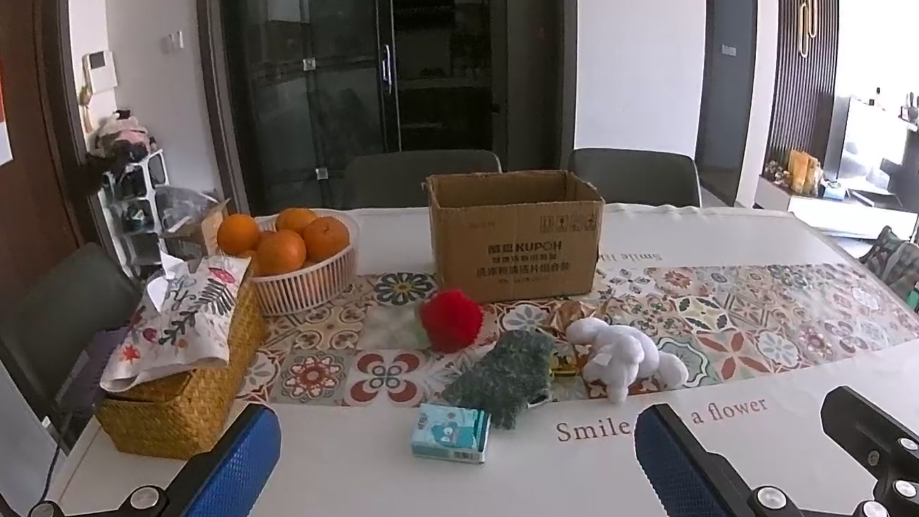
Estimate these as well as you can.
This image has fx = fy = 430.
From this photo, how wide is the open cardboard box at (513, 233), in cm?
Edge to edge, the open cardboard box at (513, 233) spans 23.7 centimetres.

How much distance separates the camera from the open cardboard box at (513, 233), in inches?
The distance from the camera to the open cardboard box at (513, 233) is 22.4 inches.

